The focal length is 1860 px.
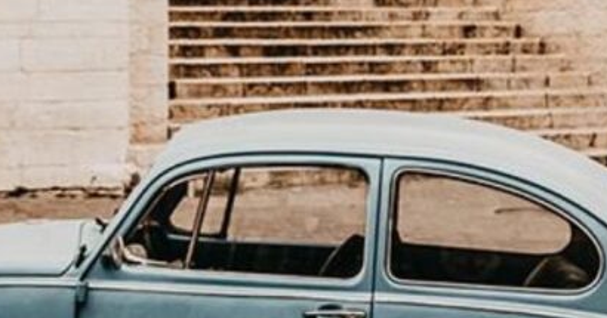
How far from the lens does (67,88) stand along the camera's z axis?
49.3 feet

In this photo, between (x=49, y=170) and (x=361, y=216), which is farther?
(x=49, y=170)

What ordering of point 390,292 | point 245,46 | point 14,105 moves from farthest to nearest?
1. point 245,46
2. point 14,105
3. point 390,292

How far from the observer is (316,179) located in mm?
6046

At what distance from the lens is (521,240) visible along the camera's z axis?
6294 millimetres

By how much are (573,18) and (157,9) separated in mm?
5399

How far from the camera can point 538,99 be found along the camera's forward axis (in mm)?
18307

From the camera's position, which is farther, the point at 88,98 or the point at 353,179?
the point at 88,98

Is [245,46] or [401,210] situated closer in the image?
[401,210]

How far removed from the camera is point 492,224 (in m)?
6.24

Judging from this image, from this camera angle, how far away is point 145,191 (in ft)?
20.1

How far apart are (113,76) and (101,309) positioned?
30.6ft

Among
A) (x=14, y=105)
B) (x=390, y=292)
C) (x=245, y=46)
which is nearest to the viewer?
(x=390, y=292)

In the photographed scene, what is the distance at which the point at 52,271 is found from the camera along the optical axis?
238 inches

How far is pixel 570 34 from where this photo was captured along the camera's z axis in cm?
1935

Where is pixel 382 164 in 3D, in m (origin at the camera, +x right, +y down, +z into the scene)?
(0.26, 0.02, 6.06)

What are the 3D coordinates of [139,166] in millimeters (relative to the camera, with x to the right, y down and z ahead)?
(-1343, 61, 15289)

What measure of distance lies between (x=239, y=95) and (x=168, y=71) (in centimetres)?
107

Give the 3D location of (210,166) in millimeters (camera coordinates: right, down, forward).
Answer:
(-305, 24, 6135)

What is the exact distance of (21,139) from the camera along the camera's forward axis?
1494cm

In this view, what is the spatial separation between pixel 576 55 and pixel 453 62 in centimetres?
142

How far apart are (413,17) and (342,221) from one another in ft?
44.5

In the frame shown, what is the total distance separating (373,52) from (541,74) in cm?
174
